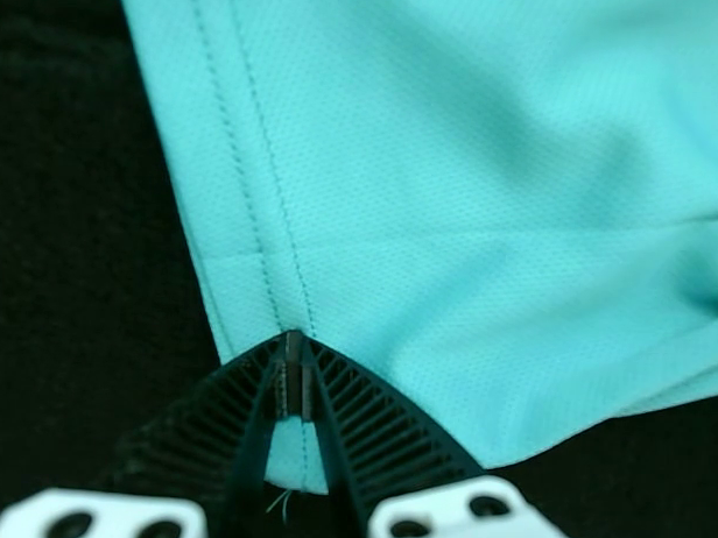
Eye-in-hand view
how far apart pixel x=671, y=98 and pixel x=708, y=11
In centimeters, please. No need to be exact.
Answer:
3 cm
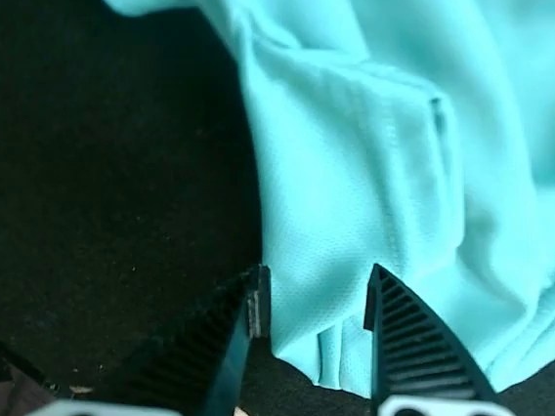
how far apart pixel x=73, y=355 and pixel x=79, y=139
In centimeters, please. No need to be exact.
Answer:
10 cm
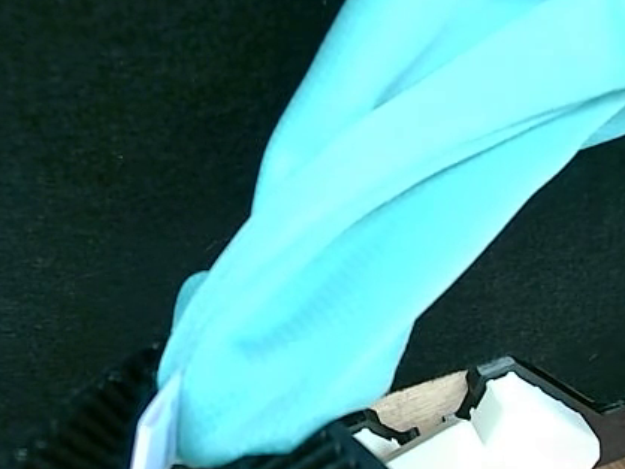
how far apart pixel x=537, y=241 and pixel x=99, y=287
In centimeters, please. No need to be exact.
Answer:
13 cm
